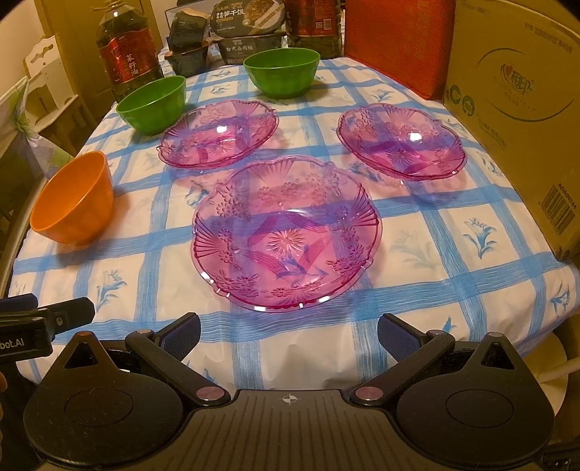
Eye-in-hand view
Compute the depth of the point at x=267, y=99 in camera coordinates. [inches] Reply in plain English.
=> Measured from the camera, the point at x=267, y=99 is 18.4in away.
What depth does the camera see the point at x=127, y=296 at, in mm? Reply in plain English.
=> The point at x=127, y=296 has a depth from the camera of 257mm.
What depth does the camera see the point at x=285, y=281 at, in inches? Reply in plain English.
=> Measured from the camera, the point at x=285, y=281 is 10.2in away.
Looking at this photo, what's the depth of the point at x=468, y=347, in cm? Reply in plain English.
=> The camera is separated from the point at x=468, y=347 by 7.5cm.
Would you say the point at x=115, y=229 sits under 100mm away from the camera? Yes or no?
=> No
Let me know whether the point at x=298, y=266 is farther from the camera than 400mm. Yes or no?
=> No
